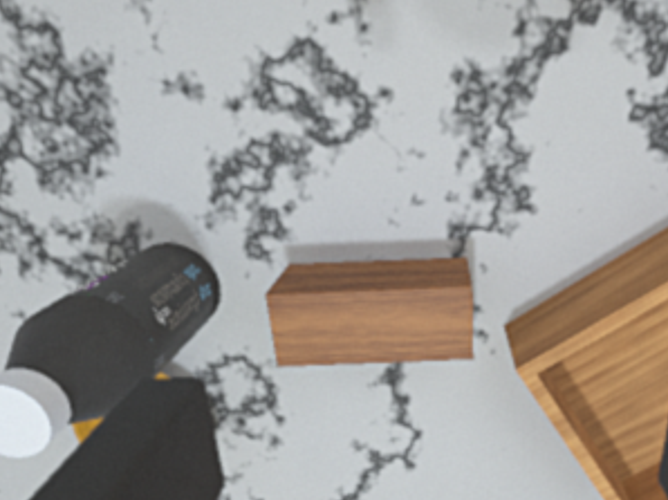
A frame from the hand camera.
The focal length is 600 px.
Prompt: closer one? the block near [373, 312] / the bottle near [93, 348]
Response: bottle

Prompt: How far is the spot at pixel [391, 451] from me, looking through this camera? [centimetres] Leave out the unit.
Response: 39.2

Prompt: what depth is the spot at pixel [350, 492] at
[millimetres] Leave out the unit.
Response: 405

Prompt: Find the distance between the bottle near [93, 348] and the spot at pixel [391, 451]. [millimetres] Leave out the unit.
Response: 208

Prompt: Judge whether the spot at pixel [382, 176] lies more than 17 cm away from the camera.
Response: Yes.

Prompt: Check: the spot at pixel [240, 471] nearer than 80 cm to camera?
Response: Yes.

